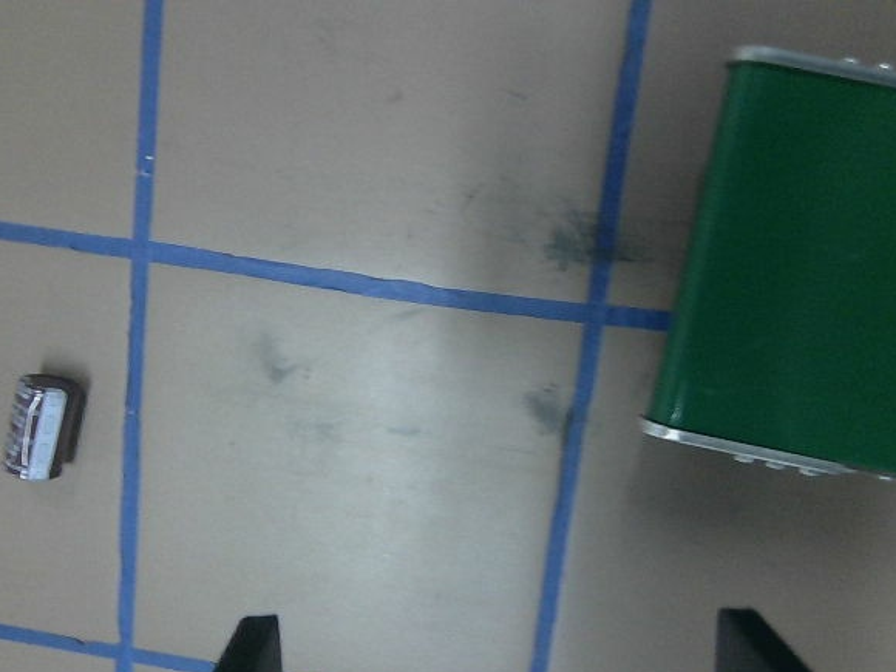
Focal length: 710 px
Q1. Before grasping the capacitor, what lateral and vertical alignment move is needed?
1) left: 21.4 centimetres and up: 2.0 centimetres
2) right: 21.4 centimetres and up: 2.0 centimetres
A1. 1

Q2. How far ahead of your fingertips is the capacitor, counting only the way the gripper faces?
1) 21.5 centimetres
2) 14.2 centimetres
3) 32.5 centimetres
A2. 1

